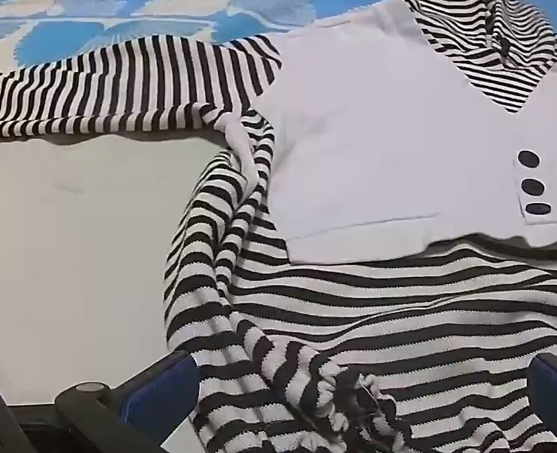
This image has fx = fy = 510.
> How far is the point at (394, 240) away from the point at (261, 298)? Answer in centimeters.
Roughly 10.2 centimeters.
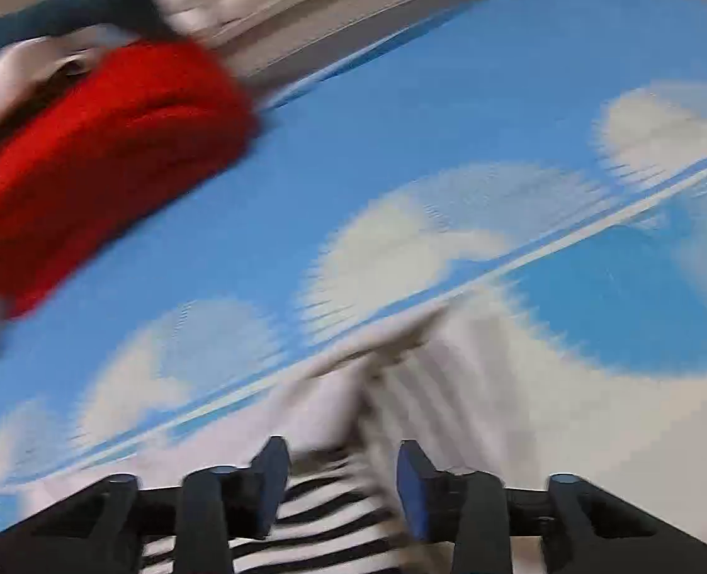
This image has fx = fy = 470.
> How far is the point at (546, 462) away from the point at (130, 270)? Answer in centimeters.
Roughly 60.5 centimeters.
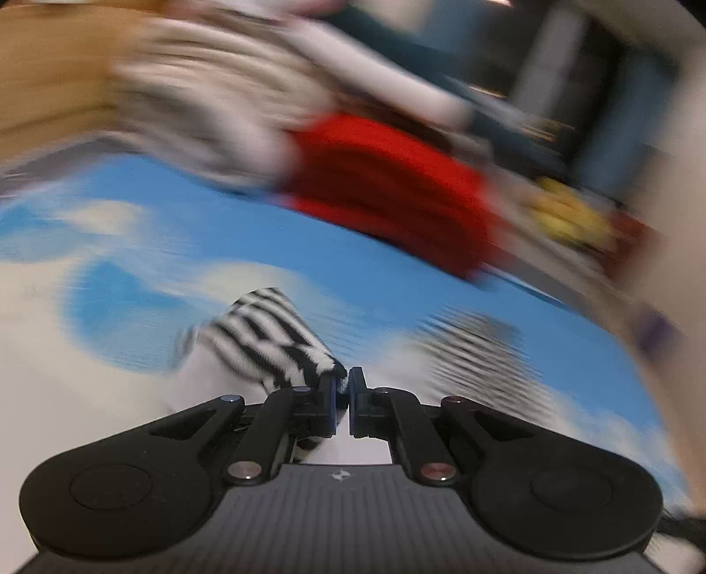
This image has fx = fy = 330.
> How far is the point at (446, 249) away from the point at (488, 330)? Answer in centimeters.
Roughly 27.5 centimeters.
